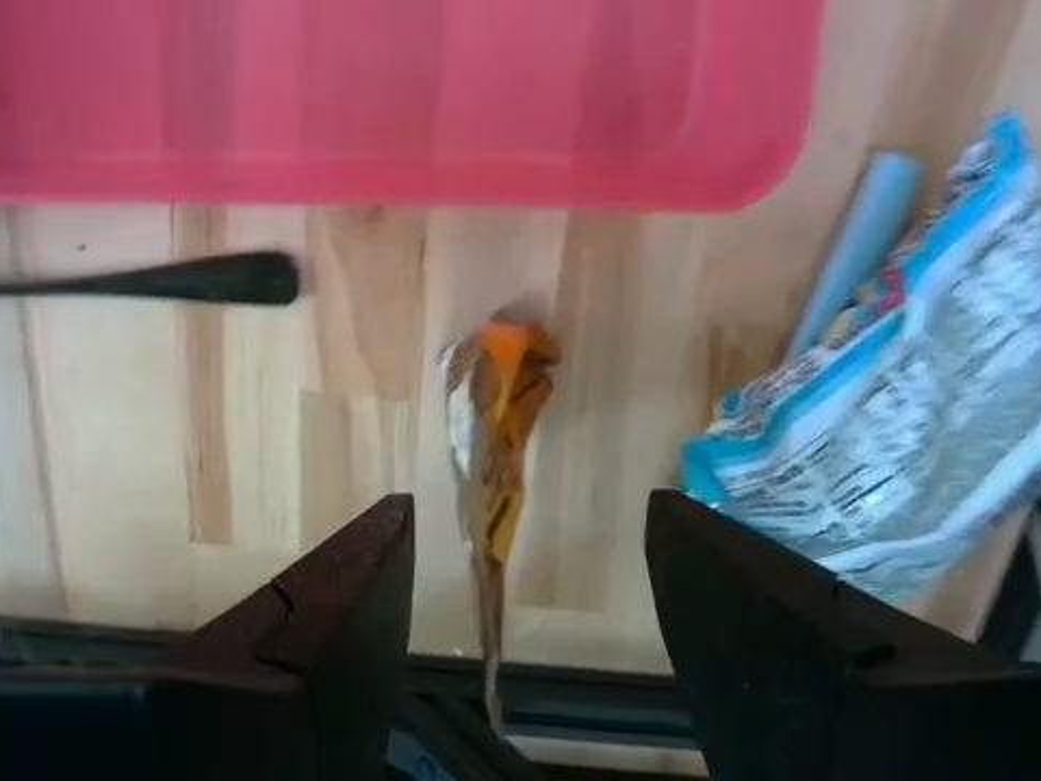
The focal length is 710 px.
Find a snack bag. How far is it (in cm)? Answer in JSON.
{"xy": [933, 413], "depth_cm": 19.0}
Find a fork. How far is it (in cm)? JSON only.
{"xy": [53, 283], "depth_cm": 24.0}
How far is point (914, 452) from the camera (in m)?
0.193
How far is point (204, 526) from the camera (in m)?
0.273
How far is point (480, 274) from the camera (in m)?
0.233
